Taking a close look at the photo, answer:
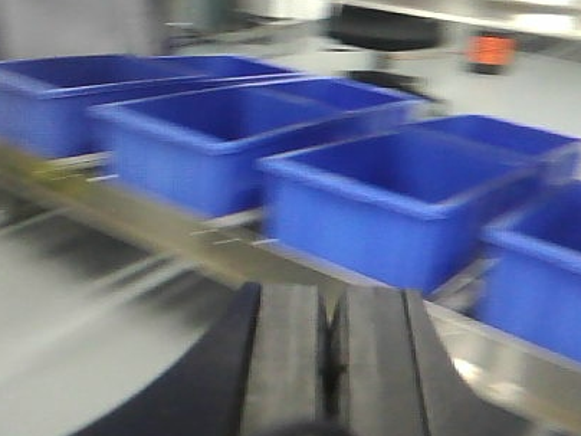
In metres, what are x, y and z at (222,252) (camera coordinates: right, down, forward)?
(-0.131, 0.065, 1.369)

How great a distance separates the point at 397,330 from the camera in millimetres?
108

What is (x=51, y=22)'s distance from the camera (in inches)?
80.46

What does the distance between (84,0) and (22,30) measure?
21.1 centimetres

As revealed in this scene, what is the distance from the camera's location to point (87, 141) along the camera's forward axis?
5.391 ft

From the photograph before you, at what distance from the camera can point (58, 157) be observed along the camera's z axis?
5.361ft

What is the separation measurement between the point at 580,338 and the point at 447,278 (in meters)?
0.249

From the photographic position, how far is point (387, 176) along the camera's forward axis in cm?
158.0

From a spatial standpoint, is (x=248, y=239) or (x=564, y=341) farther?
(x=248, y=239)

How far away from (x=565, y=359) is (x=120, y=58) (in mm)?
1475

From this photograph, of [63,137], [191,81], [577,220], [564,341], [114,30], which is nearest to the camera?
[564,341]

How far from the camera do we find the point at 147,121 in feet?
4.727

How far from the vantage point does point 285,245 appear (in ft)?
4.303

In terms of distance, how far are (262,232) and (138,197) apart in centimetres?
30.5

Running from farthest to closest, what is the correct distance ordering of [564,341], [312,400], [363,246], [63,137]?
1. [63,137]
2. [363,246]
3. [564,341]
4. [312,400]

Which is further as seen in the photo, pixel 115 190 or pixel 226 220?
pixel 115 190

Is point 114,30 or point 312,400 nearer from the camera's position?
point 312,400

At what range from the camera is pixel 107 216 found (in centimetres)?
153.1

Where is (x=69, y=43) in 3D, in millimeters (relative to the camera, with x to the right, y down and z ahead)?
(-652, -516, 2104)

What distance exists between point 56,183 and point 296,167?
0.658 meters

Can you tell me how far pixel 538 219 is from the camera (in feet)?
3.848

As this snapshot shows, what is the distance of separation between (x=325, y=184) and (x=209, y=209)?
0.985 ft

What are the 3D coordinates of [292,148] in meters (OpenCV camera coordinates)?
(0.004, -0.146, 1.485)
